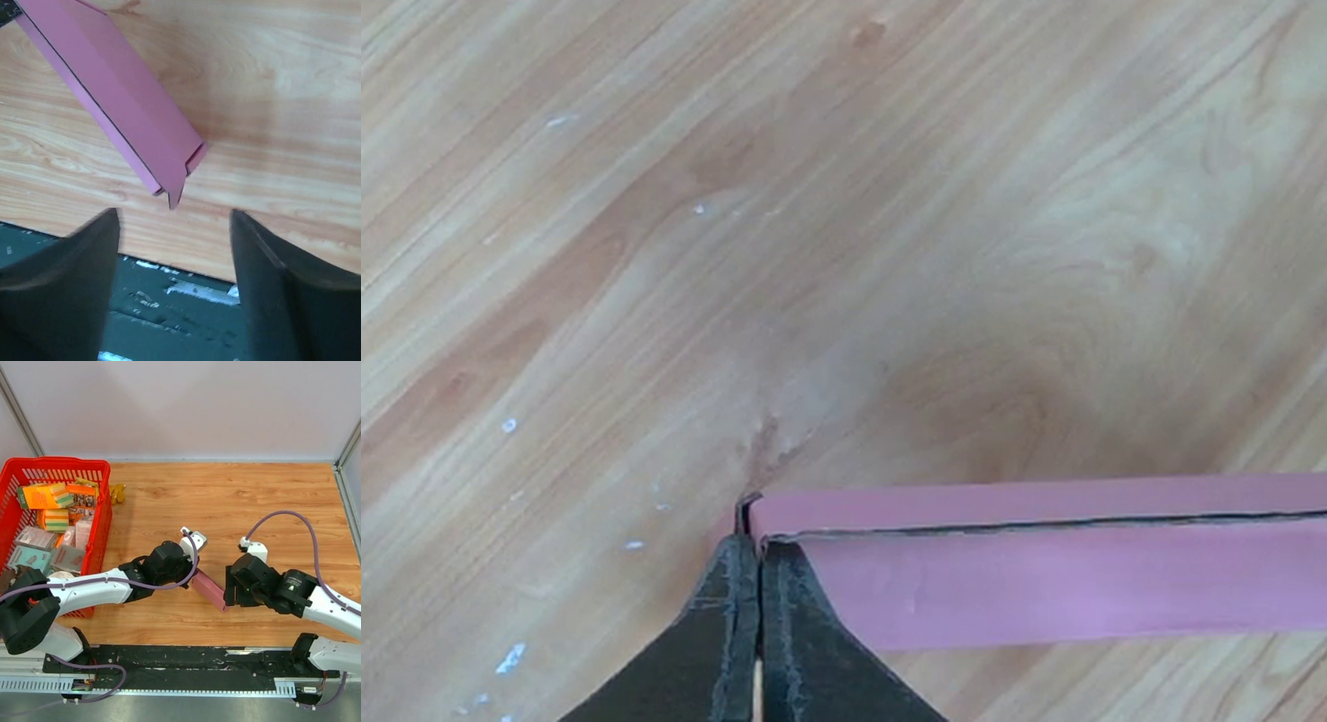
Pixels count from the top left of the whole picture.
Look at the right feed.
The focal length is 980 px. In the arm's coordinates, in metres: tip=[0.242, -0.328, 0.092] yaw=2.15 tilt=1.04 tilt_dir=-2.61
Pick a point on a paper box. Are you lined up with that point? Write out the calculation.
Paper box: at (1151, 573)
Going straight down, the gripper lands at: (731, 571)
Error right in the image ≈ 0.062 m
Error up in the image ≈ -0.001 m
Image right, in the arm's axes = (cos(yaw), sin(yaw)) = (cos(2.15), sin(2.15)) = (-0.547, 0.837)
Image up, in the arm's axes = (-sin(yaw), cos(yaw)) = (-0.837, -0.547)
Move = error right × image right + error up × image up = 0.062 × (-0.547, 0.837) + (-0.001) × (-0.837, -0.547) = (-0.033, 0.052) m
Target = tip + move = (0.242, -0.328) + (-0.033, 0.052) = (0.209, -0.276) m
Distance to move = √((-0.033)² + 0.052²) = 0.062 m
Lined up (within 0.02 m)? 0.062 ≥ 0.02, so no
